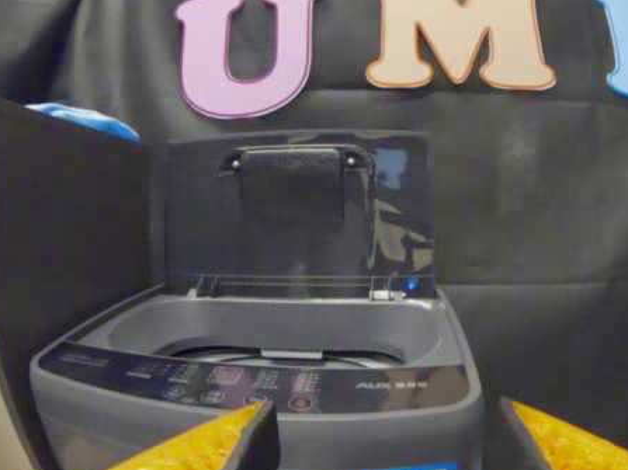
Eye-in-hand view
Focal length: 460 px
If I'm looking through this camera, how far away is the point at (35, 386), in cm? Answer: 31.9
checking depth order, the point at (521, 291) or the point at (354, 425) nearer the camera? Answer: point at (354, 425)
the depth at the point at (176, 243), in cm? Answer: 58.4
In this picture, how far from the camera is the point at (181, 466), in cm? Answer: 10.9
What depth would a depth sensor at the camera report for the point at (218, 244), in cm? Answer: 57.4
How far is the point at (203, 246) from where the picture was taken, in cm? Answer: 57.8
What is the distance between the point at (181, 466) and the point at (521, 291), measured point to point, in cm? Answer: 71.6
